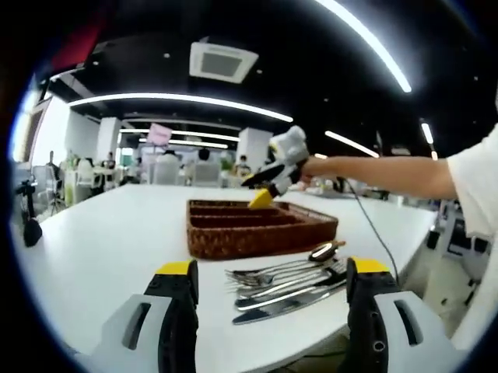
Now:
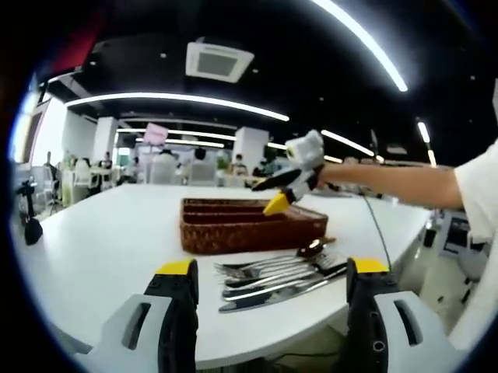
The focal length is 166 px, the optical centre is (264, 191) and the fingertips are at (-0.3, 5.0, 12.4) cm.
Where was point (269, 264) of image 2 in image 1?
[281, 270]
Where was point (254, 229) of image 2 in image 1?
[265, 233]
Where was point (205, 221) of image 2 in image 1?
[213, 225]
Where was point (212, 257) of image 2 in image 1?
[222, 263]
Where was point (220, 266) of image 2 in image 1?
[231, 273]
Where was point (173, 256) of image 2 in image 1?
[176, 258]
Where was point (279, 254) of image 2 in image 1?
[291, 259]
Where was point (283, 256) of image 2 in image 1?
[296, 261]
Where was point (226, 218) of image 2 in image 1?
[235, 221]
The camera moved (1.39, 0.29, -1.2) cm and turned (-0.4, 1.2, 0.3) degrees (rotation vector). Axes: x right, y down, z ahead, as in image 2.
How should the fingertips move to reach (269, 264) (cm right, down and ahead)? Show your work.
Match in image 1: (281, 270)
Lens distortion: small
Without the rotation = (281, 270) rotated by (0.4, -1.2, -0.3) degrees = (278, 268)
Parallax in x = 278 − 269 = 9 px, too small to triangulate
Depth ≈ 24.7 cm
Right of the camera ≈ 0.7 cm
Down from the camera ≈ 11.7 cm
From the fingertips = (right, down, depth) − fingertips = (0.7, 11.7, 24.7) − (-0.3, 5.0, 12.4) = (1.0, 6.7, 12.3) cm
Between the fingers? no
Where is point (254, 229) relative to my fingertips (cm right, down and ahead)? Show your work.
Match in image 1: (265, 233)
Lens distortion: small
Without the rotation = (265, 233) rotated by (0.4, -1.2, -0.3) degrees = (262, 232)
Parallax in x = 262 − 254 = 8 px, too small to triangulate
Depth ≈ 29.5 cm
Right of the camera ≈ -2.0 cm
Down from the camera ≈ 6.9 cm
From the fingertips = (right, down, depth) − fingertips = (-2.0, 6.9, 29.5) − (-0.3, 5.0, 12.4) = (-1.7, 1.9, 17.1) cm
Between the fingers? no
